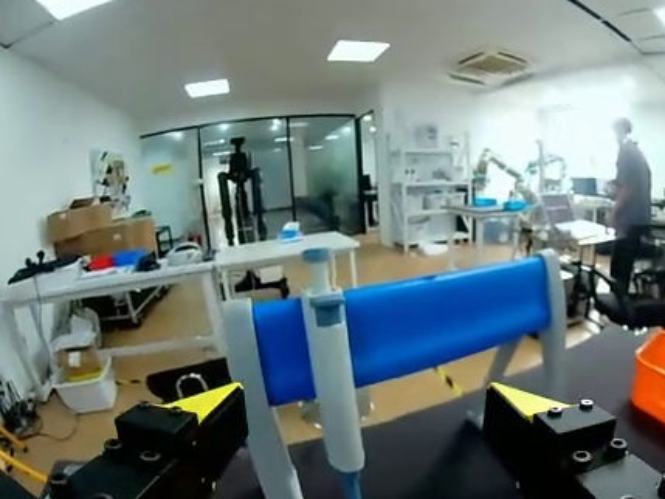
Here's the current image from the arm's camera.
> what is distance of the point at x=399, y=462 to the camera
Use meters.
0.35
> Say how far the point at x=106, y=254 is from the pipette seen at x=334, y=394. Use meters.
3.05
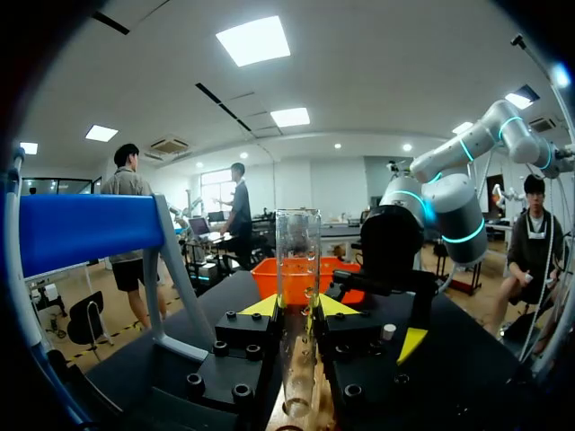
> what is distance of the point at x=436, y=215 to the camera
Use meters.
0.28
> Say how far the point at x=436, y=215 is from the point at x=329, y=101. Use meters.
2.89
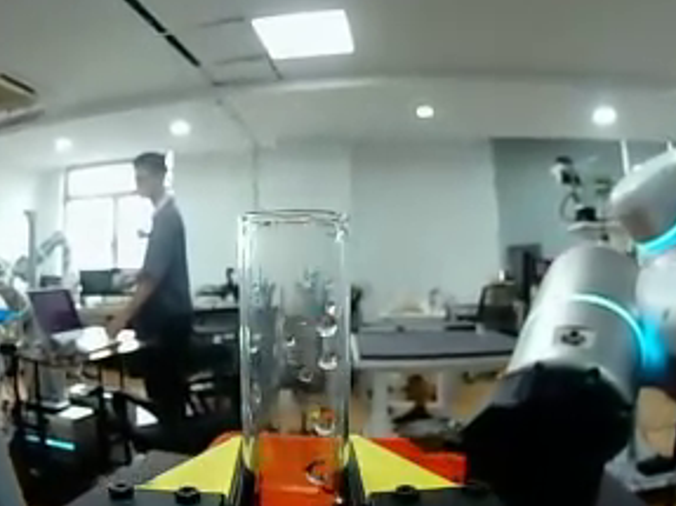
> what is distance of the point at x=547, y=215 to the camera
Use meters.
5.22
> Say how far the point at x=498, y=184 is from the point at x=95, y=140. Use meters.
4.33
